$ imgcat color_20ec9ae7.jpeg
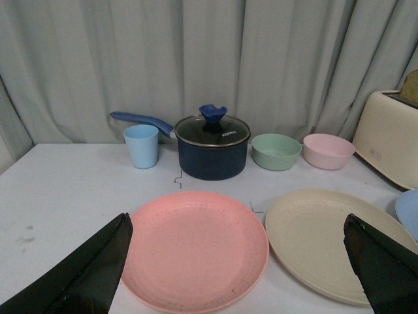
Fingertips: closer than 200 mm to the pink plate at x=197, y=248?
No
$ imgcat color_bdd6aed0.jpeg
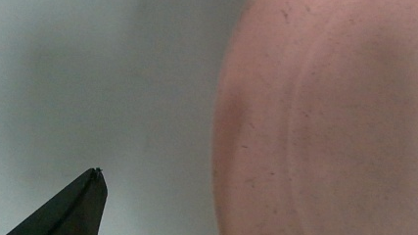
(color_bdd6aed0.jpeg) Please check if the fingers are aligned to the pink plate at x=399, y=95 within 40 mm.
No
